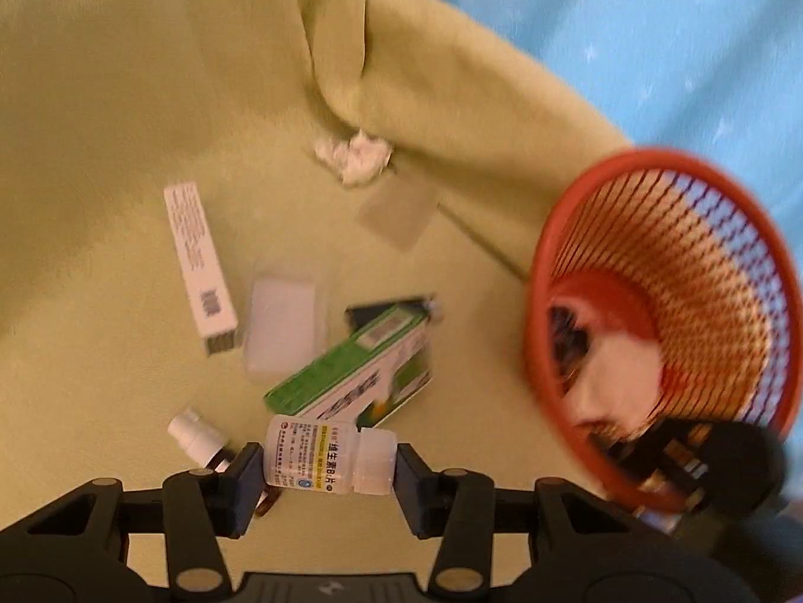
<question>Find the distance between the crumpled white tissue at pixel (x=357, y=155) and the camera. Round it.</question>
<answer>38 cm</answer>
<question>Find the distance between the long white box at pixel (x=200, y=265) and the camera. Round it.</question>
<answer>29 cm</answer>
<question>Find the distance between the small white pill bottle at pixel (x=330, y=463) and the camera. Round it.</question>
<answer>14 cm</answer>
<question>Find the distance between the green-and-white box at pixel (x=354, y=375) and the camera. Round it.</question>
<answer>29 cm</answer>
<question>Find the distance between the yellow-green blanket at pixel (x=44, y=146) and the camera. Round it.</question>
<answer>19 cm</answer>
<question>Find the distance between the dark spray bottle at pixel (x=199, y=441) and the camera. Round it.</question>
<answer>29 cm</answer>
